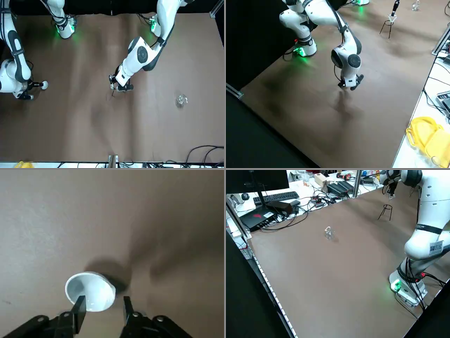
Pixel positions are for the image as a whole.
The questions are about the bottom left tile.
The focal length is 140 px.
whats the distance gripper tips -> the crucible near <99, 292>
0.029 m
